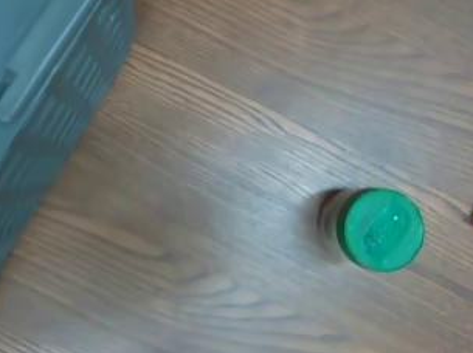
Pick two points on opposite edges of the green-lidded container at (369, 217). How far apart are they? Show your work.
Real span: about 6.3 cm
Opposite edges: (371, 189), (371, 270)
Span in the image = 270 - 189 = 81 px
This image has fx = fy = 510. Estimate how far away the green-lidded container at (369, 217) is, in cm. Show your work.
Distance from the camera = focal length * real span / span in the image = 510 * 6.3 / 81 = 39.7 cm
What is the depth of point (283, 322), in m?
0.464
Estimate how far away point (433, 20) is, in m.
0.507
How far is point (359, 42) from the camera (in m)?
0.498
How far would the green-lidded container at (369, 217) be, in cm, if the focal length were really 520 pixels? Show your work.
Distance from the camera = focal length * real span / span in the image = 520 * 6.3 / 81 = 40.4 cm
